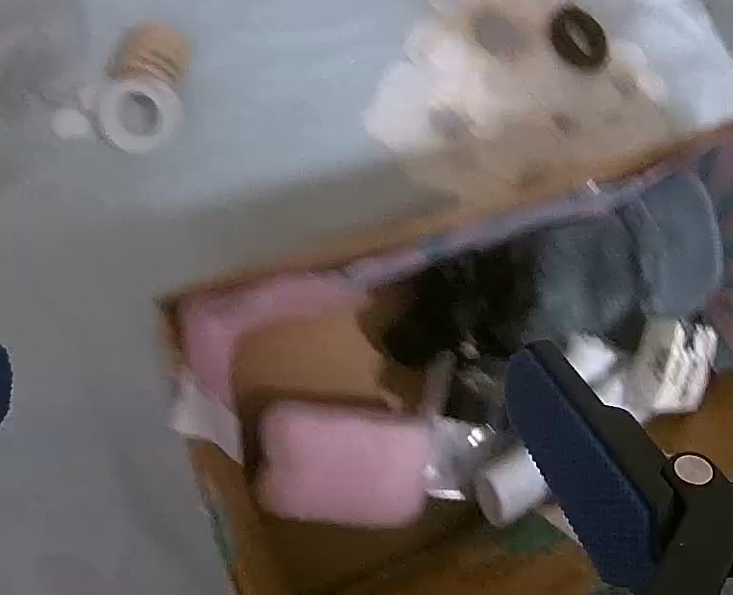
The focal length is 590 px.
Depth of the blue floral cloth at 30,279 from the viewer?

Around 261 millimetres.

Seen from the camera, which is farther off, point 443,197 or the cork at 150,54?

Probably point 443,197.

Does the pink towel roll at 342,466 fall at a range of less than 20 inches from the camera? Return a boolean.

true

